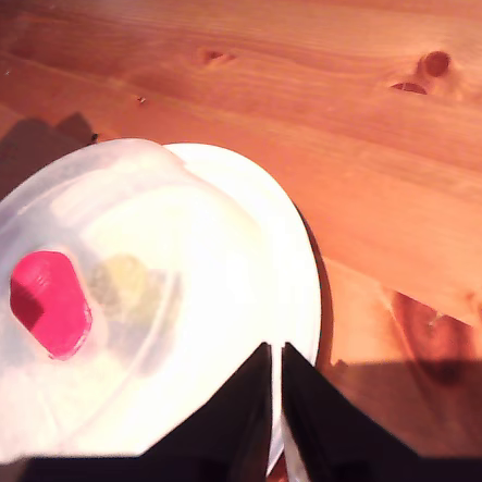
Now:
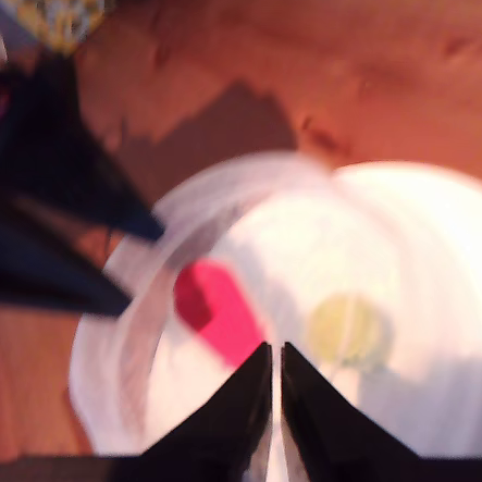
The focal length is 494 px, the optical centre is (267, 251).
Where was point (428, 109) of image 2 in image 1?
[190, 111]
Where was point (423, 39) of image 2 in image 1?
[184, 55]
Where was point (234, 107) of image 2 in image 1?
[28, 132]
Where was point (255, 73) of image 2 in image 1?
[45, 99]
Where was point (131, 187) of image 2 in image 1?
moved
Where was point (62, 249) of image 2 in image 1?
moved
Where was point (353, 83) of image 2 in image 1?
[131, 97]
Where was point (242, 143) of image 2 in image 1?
[36, 163]
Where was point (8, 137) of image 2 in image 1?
out of view
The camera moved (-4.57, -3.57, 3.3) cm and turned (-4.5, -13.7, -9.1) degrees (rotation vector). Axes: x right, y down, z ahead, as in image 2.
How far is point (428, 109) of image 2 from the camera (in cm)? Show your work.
In image 1: (190, 111)
Lens distortion: small
Without the rotation = (190, 111) rotated by (4.5, 13.7, 9.1) degrees = (335, 67)
Parallax in x = 335 - 428 = -93 px
Pixels from centre = 335 - 267 = 68 px
Depth = (focal length × move right - pixels from centre × move ahead) / parallax = (494 × (-4.57) - 68 × 3.3) / (-93) = (-2257.58 - 224.4) / (-93) = -2481.98 / (-93) = 26.7 cm
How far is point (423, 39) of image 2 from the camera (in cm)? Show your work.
In image 1: (184, 55)
Lens distortion: small
Without the rotation = (184, 55) rotated by (4.5, 13.7, 9.1) degrees = (338, 8)
Parallax in x = 338 - 423 = -85 px
Pixels from centre = 338 - 267 = 71 px
Depth = (focal length × move right - pixels from centre × move ahead) / parallax = (494 × (-4.57) - 71 × 3.3) / (-85) = (-2257.58 - 234.3) / (-85) = -2491.88 / (-85) = 29.3 cm
